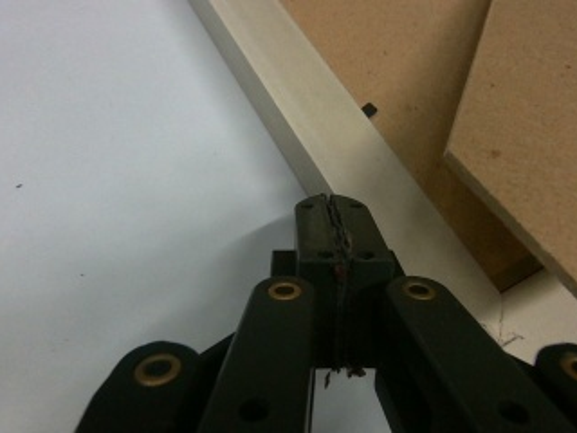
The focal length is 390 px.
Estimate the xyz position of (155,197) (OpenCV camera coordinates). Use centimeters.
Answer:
(-4.2, -0.6, 12.5)

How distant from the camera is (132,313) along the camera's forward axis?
0.358 ft

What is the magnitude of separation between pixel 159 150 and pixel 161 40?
0.176 feet

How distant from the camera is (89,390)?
0.100 metres

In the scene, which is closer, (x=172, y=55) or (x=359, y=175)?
(x=359, y=175)

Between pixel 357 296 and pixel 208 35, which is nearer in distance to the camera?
pixel 357 296

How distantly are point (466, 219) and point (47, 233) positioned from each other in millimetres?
129

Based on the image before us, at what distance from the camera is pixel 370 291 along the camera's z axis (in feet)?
0.257

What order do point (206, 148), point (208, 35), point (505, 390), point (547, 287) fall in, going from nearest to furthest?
point (505, 390) < point (547, 287) < point (206, 148) < point (208, 35)

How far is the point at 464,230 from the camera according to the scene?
0.121 metres

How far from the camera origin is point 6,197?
0.123 meters

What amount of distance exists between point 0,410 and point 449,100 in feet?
0.566

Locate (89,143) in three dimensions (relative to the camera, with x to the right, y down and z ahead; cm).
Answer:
(-6.8, -2.5, 13.3)

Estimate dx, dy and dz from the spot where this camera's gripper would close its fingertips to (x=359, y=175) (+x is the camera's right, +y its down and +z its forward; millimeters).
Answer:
(11, -15, 8)

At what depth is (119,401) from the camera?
5.3 cm

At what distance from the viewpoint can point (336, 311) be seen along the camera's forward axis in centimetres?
7.9

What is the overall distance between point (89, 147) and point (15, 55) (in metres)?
0.056

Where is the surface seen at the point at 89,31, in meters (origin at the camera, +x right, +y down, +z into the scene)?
(-0.080, -0.074, 0.157)

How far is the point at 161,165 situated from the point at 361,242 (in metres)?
0.078

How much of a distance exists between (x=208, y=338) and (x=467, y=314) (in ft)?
0.224

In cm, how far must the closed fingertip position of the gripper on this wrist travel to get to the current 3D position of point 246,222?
2.7

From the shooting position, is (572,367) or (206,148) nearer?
(572,367)

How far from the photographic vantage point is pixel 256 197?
0.127m

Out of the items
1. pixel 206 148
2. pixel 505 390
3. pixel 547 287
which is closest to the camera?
pixel 505 390

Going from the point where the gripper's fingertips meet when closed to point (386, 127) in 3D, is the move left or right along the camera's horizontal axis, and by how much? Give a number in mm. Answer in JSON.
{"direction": "right", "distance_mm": 25}

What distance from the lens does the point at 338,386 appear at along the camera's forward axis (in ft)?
0.314

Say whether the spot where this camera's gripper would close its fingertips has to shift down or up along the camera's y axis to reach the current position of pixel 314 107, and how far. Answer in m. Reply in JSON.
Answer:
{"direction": "up", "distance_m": 0.039}
